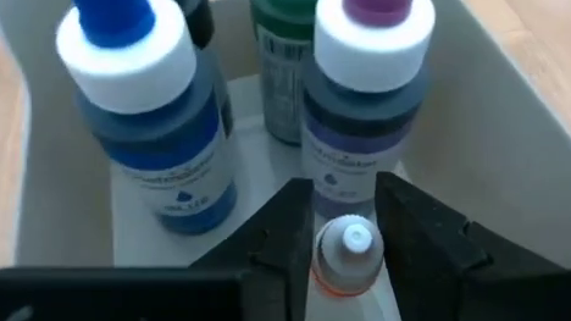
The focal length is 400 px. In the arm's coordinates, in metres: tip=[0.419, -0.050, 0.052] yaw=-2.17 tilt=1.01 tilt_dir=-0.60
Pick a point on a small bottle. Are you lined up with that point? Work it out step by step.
Small bottle: at (344, 255)
Where the gripper would land, going straight down: (333, 256)
Error right in the image: about -0.002 m
Error up in the image: about -0.023 m
Image right, in the arm's axes = (cos(yaw), sin(yaw)) = (cos(-2.17), sin(-2.17)) = (-0.564, -0.826)
Image up, in the arm's axes = (-sin(yaw), cos(yaw)) = (0.826, -0.564)
Move = error right * image right + error up * image up = -0.002 * (-0.564, -0.826) + (-0.023) * (0.826, -0.564) = (-0.018, 0.015) m
Target = tip + move = (0.419, -0.050) + (-0.018, 0.015) = (0.401, -0.035) m
Length of the move = sqrt((-0.018)^2 + 0.015^2) = 0.023 m
Lined up (within 0.02 m)? 0.023 >= 0.02, so no
